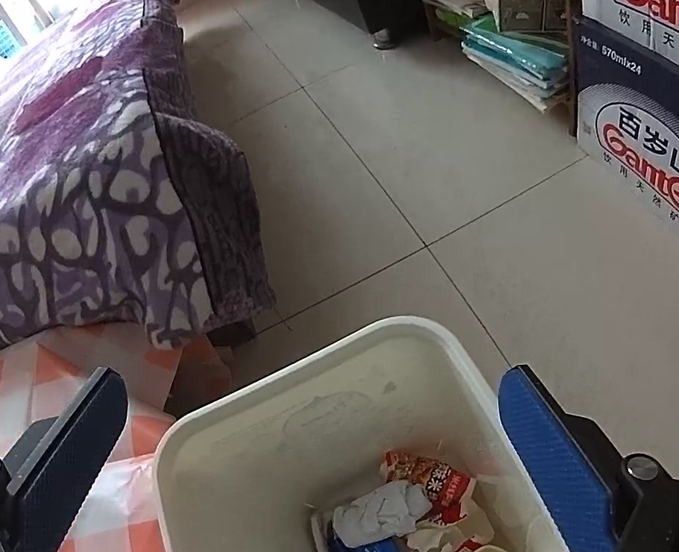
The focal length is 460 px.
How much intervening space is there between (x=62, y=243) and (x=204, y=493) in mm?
279

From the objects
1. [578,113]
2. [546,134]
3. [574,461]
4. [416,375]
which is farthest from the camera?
[546,134]

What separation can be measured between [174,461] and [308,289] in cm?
40.6

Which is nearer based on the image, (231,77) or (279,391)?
(279,391)

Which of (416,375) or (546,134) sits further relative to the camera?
(546,134)

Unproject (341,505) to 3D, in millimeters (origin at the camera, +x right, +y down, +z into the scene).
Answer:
(5, 237, 434)

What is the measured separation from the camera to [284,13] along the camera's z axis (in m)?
1.39

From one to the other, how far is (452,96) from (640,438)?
69.8cm

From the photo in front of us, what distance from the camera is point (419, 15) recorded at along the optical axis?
0.94m

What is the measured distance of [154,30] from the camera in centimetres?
65.5

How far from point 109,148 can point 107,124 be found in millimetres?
48

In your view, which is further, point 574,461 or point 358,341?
point 358,341

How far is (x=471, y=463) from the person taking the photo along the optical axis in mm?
393

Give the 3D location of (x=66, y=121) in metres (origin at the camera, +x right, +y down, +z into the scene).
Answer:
(-0.338, -0.188, 0.474)

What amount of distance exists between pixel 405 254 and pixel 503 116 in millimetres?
345

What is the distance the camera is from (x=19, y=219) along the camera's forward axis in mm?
393

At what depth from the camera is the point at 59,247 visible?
1.314ft

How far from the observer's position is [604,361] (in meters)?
0.48

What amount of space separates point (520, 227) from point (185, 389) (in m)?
0.50

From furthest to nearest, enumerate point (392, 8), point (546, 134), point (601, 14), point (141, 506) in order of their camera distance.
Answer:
1. point (392, 8)
2. point (546, 134)
3. point (601, 14)
4. point (141, 506)

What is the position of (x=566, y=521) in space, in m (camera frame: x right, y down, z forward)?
(0.044, 0.048, 0.072)

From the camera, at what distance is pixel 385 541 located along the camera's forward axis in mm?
399

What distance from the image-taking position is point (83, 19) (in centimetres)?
99.0
